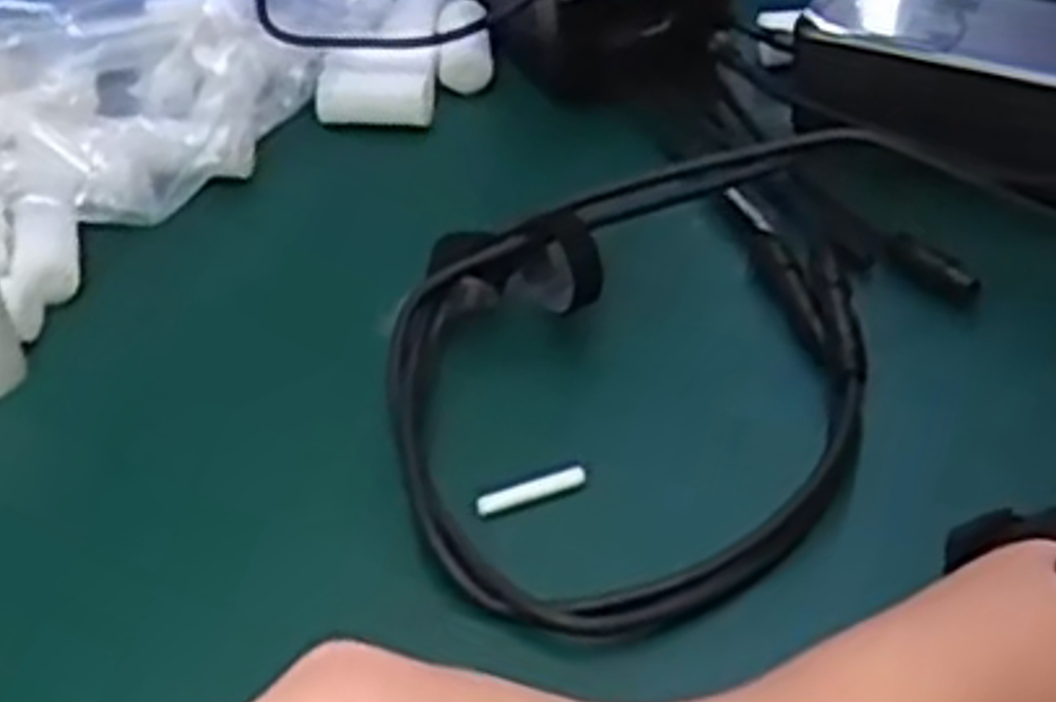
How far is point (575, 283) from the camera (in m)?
0.434
